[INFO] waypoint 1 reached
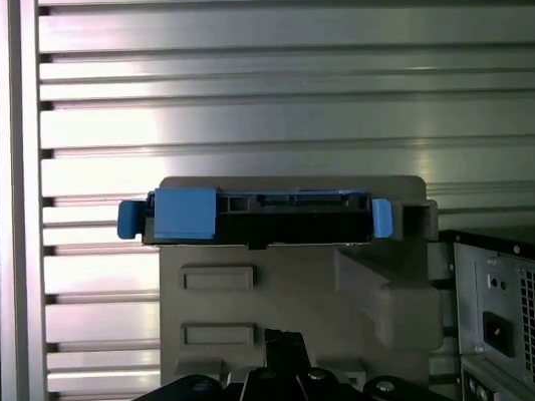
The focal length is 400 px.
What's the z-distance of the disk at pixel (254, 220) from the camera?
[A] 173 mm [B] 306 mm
[A]
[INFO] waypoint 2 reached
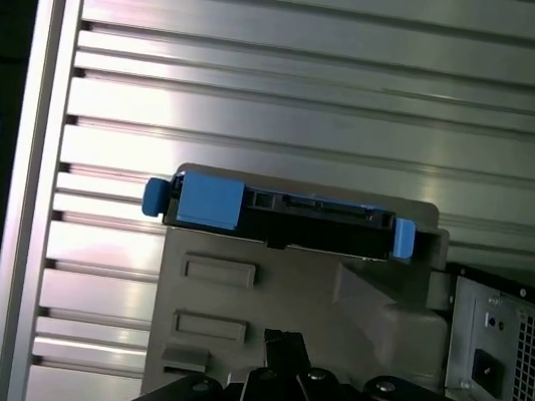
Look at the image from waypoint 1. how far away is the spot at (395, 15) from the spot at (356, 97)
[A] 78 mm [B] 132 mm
[A]
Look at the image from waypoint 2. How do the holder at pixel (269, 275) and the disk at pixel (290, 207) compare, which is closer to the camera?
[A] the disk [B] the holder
[A]
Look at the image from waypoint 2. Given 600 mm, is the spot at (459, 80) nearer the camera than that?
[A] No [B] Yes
[B]
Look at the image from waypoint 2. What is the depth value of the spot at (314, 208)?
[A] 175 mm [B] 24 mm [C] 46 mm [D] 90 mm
[A]
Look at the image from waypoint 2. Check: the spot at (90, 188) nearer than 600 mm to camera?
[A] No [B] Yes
[B]
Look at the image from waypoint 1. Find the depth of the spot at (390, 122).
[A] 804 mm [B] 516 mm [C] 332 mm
[C]
